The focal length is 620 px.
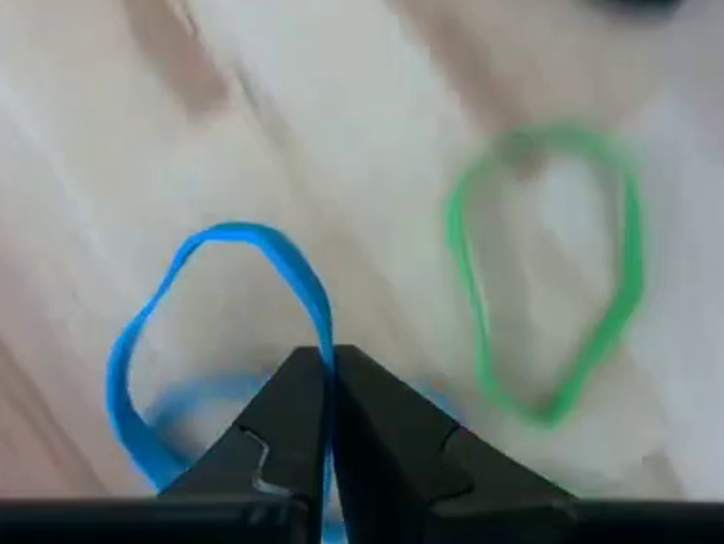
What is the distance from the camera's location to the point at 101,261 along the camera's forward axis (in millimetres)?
142

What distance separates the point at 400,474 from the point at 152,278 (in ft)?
0.313

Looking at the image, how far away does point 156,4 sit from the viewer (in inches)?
5.69

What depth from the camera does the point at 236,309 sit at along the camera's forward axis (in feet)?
0.473

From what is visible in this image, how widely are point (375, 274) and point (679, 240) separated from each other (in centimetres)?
7.2

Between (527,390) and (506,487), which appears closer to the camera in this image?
(506,487)

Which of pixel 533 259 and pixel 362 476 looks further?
pixel 533 259

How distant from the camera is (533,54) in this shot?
0.500 feet

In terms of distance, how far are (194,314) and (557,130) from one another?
0.097 m

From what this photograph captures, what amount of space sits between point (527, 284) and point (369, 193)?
4.3 cm

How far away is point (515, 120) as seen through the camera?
0.151 metres

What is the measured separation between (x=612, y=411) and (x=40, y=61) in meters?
0.161

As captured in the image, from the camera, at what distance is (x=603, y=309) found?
152 millimetres

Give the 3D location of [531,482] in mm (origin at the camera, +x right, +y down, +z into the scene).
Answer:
(17, 21, 65)

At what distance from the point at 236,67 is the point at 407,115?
4.3 cm

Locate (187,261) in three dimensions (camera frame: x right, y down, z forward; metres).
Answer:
(-0.042, -0.003, 0.144)

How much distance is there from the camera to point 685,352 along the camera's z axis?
0.153m

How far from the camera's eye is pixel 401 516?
0.067 metres

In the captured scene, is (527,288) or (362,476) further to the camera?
(527,288)

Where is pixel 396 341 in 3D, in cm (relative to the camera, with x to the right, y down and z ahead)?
(0.8, 1.6, 14.7)

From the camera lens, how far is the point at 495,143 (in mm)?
151
